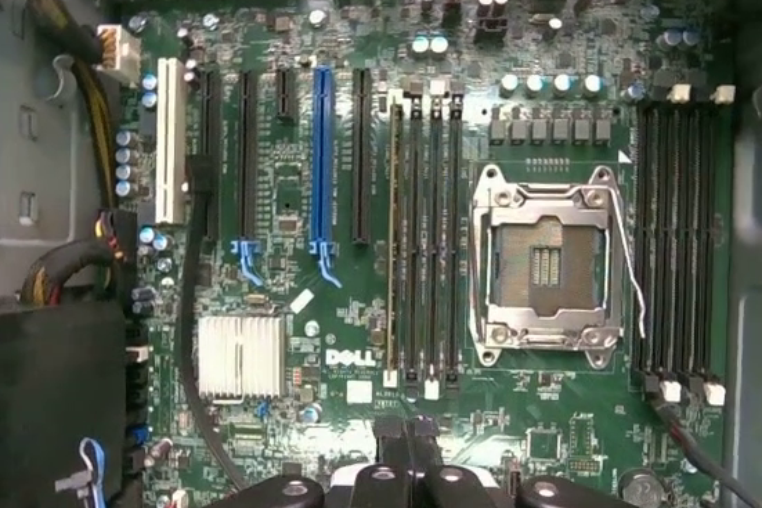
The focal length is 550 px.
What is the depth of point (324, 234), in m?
0.282
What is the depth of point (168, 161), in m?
0.285
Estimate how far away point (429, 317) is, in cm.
28.2
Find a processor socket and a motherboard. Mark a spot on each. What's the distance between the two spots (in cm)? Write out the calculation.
Processor socket: at (544, 249), depth ~ 28.0 cm
Motherboard: at (470, 213), depth ~ 28.2 cm
Gap in the image plane ~ 4.2 cm
Depth gap = 28.2 - 28.0 = 0.2 cm
Total distance = sqrt(gap in the image plane**2 + depth gap**2) = sqrt(4.2**2 + 0.2**2) = 4.2 cm
